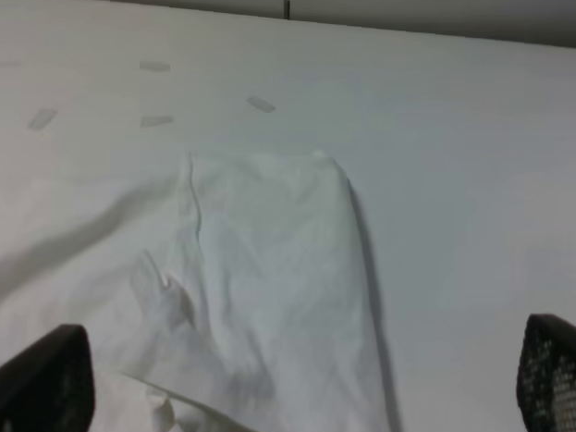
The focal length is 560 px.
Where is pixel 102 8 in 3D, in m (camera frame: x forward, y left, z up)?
(0.657, 0.217, 0.241)

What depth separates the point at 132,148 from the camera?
0.489 m

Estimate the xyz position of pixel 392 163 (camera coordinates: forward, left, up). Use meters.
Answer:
(0.487, -0.091, 0.046)

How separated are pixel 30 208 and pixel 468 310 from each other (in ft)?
1.106

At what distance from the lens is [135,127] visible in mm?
512

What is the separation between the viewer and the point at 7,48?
0.598 meters

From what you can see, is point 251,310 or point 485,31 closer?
point 251,310

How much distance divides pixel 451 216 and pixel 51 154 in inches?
13.44

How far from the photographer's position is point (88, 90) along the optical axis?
55.0 centimetres

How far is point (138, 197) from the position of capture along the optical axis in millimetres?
447

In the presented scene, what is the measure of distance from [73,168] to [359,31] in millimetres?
348

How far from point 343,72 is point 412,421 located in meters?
0.365

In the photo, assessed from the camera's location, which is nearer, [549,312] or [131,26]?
[549,312]

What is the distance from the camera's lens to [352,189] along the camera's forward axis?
0.465 metres

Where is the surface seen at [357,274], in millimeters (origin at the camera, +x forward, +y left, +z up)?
(393, -49, -41)

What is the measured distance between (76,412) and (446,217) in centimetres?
37.6

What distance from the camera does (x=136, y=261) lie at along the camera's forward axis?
1.304ft

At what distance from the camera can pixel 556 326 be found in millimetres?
110

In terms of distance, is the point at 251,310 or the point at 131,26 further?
the point at 131,26

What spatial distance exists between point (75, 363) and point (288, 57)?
52.6 cm

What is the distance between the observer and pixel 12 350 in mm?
359
